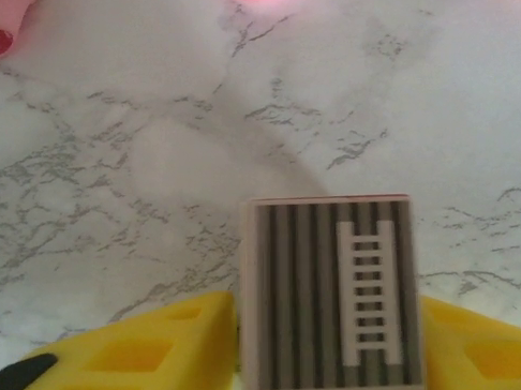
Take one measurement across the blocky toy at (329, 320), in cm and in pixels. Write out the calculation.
Real size ≈ 2.6 cm
Endpoints: (239, 324), (419, 318)
Size in pixels = √((419 - 239)² + (324 - 318)²) = 180 px
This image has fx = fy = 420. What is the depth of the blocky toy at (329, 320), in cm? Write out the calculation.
Depth = focal length · real size / size in pixels = 420 · 2.6 / 180 = 6.1 cm
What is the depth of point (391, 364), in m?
0.059
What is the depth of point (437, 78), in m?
0.107
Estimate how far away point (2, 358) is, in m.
0.092
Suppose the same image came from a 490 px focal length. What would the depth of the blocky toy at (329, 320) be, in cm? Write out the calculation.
Depth = focal length · real size / size in pixels = 490 · 2.6 / 180 = 7.1 cm
